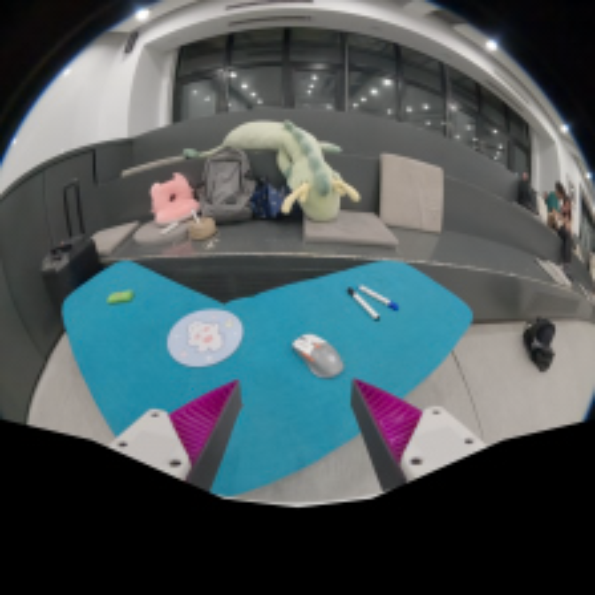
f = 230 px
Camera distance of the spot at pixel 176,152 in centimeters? 154.0 cm
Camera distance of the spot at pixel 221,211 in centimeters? 116.2 cm
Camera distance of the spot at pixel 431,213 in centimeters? 127.6 cm
